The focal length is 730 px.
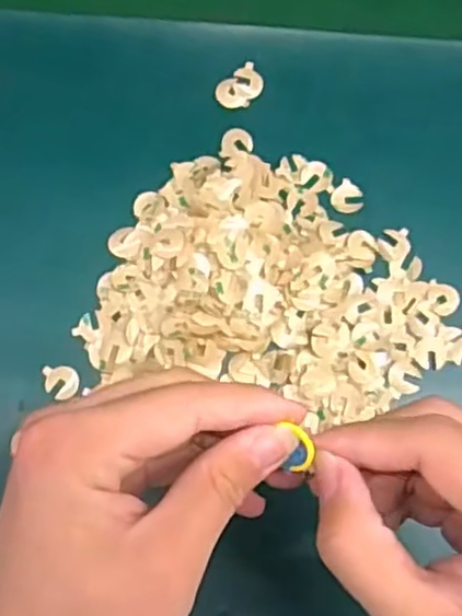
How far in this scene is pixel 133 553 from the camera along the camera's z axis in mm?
221

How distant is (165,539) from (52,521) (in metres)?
0.037

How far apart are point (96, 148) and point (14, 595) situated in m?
0.259

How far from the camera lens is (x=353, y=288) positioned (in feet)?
1.308

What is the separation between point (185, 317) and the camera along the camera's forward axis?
0.380 metres

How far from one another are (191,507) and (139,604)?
0.035 meters

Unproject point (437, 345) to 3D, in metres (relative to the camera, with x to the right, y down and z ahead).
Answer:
(0.108, 0.020, 0.399)

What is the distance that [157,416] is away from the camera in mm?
231

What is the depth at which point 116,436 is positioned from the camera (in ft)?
0.740

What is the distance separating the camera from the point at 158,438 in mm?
231

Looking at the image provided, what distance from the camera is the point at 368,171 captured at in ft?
1.375

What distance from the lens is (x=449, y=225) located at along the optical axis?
419 mm

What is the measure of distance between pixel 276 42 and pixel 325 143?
0.064 m

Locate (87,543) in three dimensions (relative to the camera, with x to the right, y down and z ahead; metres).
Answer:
(-0.044, 0.071, 0.217)

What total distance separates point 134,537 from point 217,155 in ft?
0.804

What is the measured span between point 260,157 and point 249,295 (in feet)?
0.271

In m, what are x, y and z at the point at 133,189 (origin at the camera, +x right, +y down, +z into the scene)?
(-0.055, -0.065, 0.405)

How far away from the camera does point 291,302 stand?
0.391 metres
